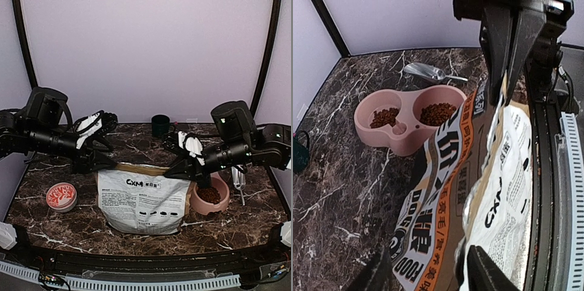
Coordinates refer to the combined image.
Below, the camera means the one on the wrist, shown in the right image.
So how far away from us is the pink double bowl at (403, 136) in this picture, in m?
Approx. 0.443 m

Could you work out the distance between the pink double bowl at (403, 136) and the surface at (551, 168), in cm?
Approx. 33.3 cm

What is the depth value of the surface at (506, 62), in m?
Approx. 0.142 m

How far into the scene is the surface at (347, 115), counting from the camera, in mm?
Approx. 576 mm

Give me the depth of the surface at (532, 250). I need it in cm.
Approx. 33.3 cm

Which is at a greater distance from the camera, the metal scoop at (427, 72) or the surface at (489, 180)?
The metal scoop at (427, 72)

